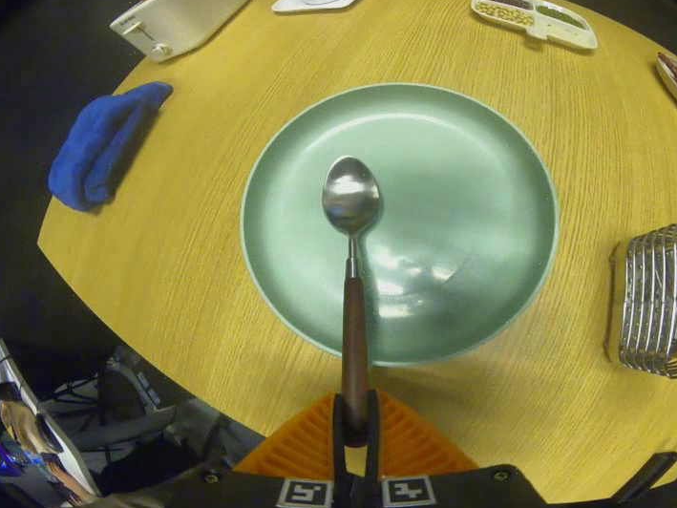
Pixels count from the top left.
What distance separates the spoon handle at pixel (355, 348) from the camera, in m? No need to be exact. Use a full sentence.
In camera coordinates, the spoon handle at pixel (355, 348) has a depth of 0.15 meters.
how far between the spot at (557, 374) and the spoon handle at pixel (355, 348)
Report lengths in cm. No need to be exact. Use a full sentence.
The segment joining the spot at (557, 374) and the spoon handle at pixel (355, 348) has a length of 14 centimeters.
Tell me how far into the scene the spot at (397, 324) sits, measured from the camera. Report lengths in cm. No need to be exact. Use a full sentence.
Looking through the camera, the spot at (397, 324) is about 19 centimeters away.
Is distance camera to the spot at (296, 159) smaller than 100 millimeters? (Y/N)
N.
